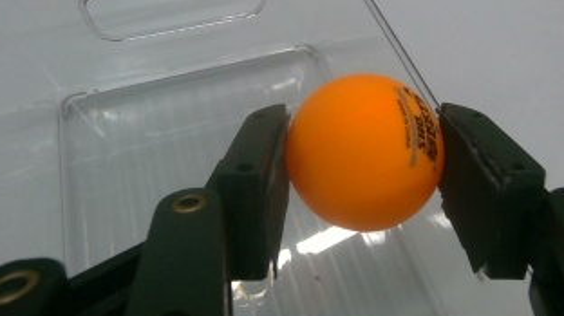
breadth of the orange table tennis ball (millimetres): 33
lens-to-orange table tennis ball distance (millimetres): 74
